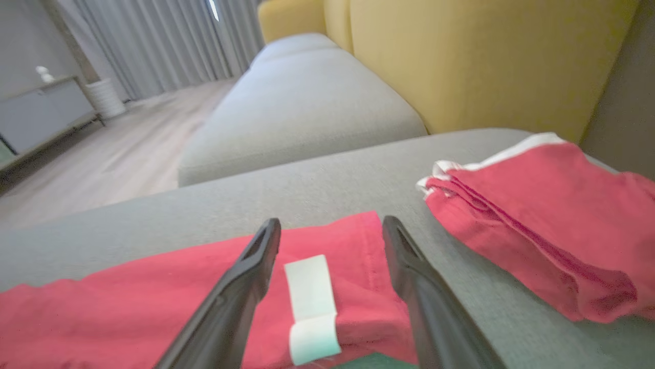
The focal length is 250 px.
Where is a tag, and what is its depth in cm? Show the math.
Pixel: (309, 296)
Edges: (292, 311), (335, 307)
Size in pixels = √((335 - 292)² + (311 - 307)²) = 43 px
Actual size ≈ 2.4 cm
Depth = focal length × actual size / size in pixels = 250 × 2.4 / 43 = 14.0 cm
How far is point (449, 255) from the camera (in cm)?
19.1
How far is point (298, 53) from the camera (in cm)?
126.3
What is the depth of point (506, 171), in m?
0.200
